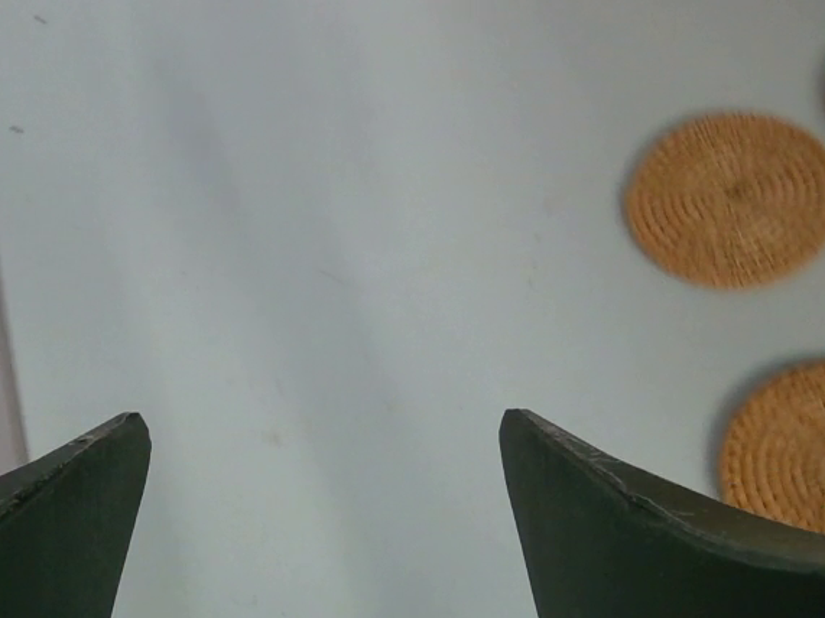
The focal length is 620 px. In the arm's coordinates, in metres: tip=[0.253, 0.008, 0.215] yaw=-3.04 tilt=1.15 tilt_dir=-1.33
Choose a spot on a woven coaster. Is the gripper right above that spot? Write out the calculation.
Woven coaster: pixel (734, 194)
Where the gripper would land: (441, 472)
Offset right in the image ~ 0.162 m
Offset up in the image ~ 0.138 m
Image right, in the arm's axes = (cos(yaw), sin(yaw)) = (cos(-3.04), sin(-3.04)) = (-0.995, -0.101)
Image up, in the arm's axes = (-sin(yaw), cos(yaw)) = (0.101, -0.995)
Move = offset right * image right + offset up * image up = 0.162 * (-0.995, -0.101) + 0.138 * (0.101, -0.995) = (-0.147, -0.154) m
Target = tip + move = (0.253, 0.008) + (-0.147, -0.154) = (0.106, -0.146) m
Length of the move = sqrt((-0.147)**2 + (-0.154)**2) = 0.213 m
Lined up (within 0.02 m)? 0.213 >= 0.02, so no
